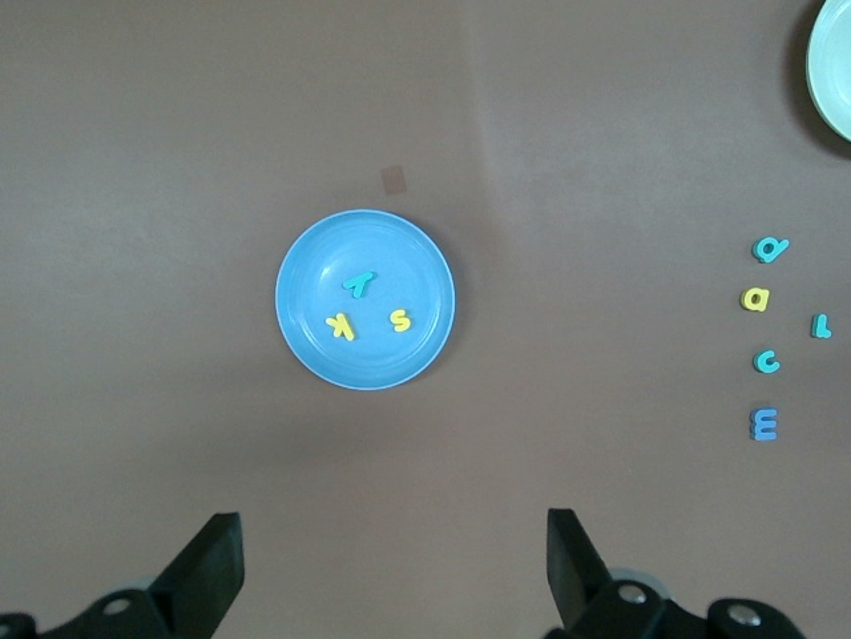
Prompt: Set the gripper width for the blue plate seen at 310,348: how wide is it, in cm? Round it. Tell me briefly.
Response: The blue plate seen at 310,348: about 20 cm.

